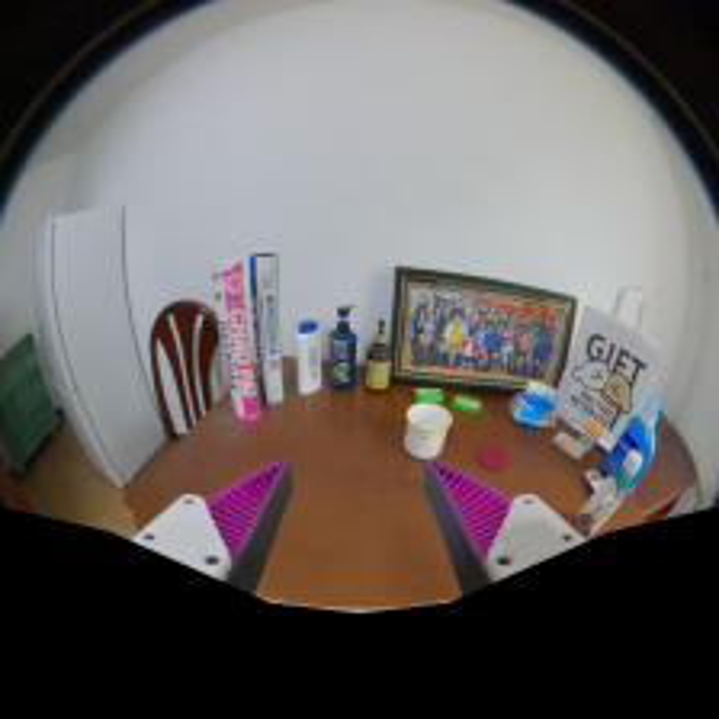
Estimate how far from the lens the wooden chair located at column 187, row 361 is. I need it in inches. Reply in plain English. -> The wooden chair located at column 187, row 361 sits 34.7 inches from the camera.
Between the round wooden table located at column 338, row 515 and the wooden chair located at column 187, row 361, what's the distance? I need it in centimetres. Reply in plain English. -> The distance separating the round wooden table located at column 338, row 515 and the wooden chair located at column 187, row 361 is roughly 78.5 centimetres.
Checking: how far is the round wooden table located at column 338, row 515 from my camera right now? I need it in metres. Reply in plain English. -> Looking through the camera, the round wooden table located at column 338, row 515 is about 0.437 metres away.
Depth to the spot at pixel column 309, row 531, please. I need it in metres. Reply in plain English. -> The spot at pixel column 309, row 531 sits 0.402 metres from the camera.
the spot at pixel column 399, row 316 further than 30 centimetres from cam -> yep
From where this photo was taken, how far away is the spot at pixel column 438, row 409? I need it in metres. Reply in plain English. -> In camera coordinates, the spot at pixel column 438, row 409 has a depth of 0.601 metres.
